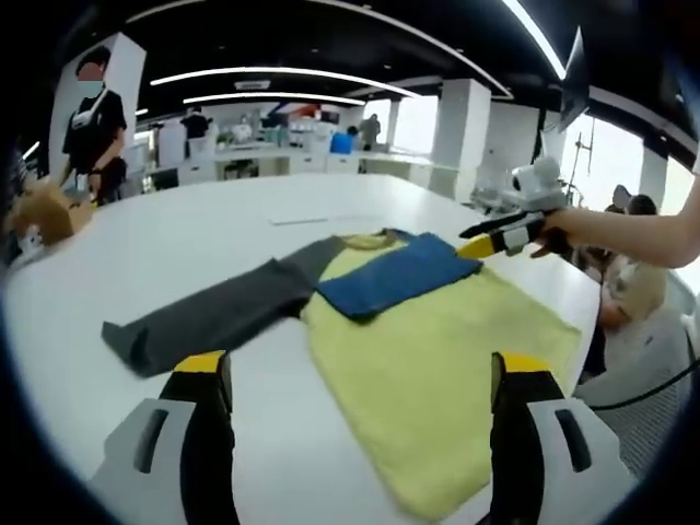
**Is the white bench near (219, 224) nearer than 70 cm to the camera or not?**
Yes

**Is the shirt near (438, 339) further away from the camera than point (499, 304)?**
No

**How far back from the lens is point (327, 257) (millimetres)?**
375

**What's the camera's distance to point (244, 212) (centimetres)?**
53.9

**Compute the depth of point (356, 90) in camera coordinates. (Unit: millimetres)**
5360

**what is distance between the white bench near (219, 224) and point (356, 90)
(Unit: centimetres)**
678.9

